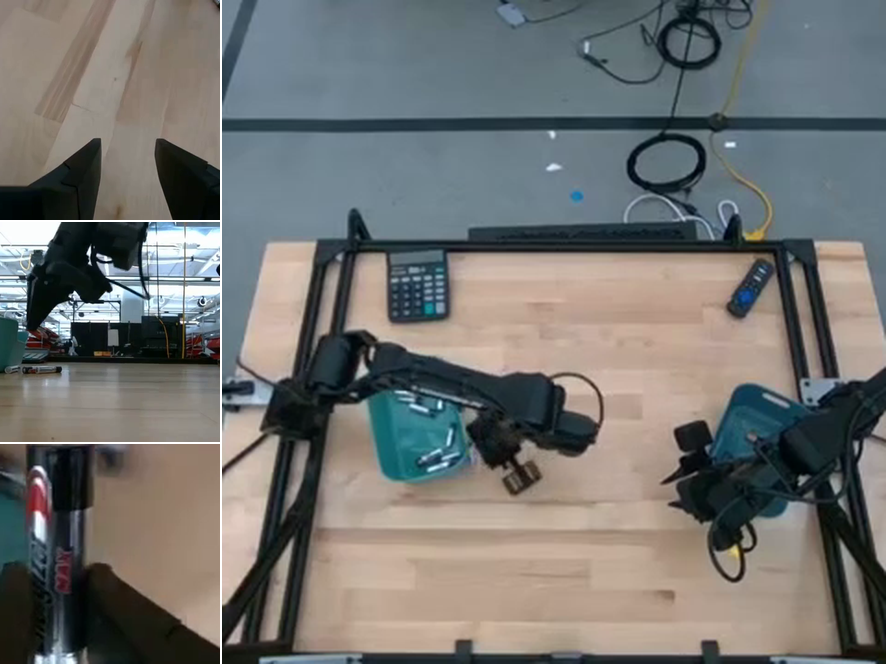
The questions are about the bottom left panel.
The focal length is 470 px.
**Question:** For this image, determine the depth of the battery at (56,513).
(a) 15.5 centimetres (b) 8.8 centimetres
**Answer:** (b)

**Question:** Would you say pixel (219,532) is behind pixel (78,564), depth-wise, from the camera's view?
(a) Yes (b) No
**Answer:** (a)

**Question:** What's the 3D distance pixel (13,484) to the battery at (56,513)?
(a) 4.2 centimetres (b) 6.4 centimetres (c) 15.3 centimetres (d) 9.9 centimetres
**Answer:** (d)

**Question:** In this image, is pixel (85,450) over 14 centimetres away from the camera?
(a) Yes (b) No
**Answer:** (b)

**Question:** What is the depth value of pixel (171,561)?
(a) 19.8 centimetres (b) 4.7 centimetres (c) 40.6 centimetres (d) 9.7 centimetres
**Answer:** (a)

